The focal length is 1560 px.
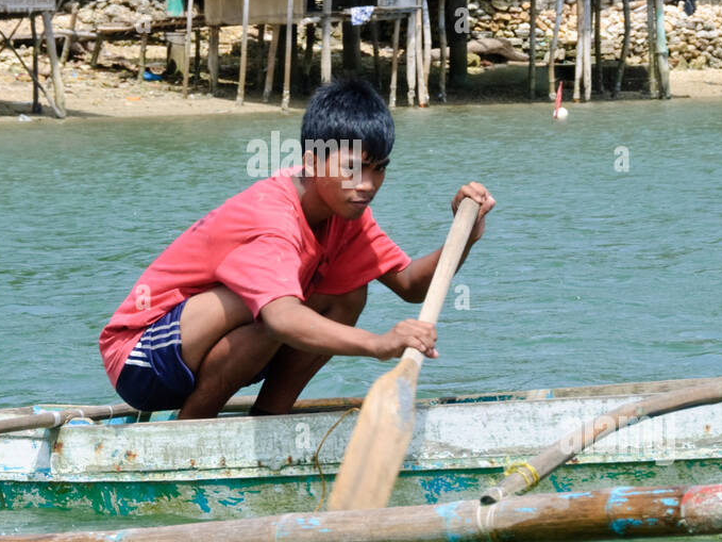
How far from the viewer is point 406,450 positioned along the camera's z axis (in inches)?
194

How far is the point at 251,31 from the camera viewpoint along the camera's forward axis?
28530 mm

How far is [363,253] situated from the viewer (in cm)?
524

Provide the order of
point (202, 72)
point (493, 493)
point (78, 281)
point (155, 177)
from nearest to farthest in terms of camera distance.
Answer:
point (493, 493) → point (78, 281) → point (155, 177) → point (202, 72)

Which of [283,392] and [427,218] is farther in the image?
[427,218]

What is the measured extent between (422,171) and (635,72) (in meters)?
12.6

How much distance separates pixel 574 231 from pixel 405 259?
286 inches

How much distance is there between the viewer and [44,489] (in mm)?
5470

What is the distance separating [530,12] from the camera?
2739cm

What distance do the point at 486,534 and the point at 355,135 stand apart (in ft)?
4.86

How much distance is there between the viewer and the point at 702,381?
203 inches

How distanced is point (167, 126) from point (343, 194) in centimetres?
1684

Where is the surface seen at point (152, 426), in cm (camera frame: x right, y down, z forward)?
(-70, 52, 525)

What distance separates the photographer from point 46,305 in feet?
32.4

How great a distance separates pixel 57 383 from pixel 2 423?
2.54m

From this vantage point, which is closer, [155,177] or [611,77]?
[155,177]

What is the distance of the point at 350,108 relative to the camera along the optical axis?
15.9 feet

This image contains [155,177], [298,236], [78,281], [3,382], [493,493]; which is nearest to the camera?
[493,493]

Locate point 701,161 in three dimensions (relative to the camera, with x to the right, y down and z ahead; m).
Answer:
(3.68, -1.19, 17.05)

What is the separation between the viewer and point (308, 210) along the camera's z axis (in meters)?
4.99

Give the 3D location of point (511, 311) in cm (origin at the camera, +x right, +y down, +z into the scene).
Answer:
(92, 25, 960)

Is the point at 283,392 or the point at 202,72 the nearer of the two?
the point at 283,392

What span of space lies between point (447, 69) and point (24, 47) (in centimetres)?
738
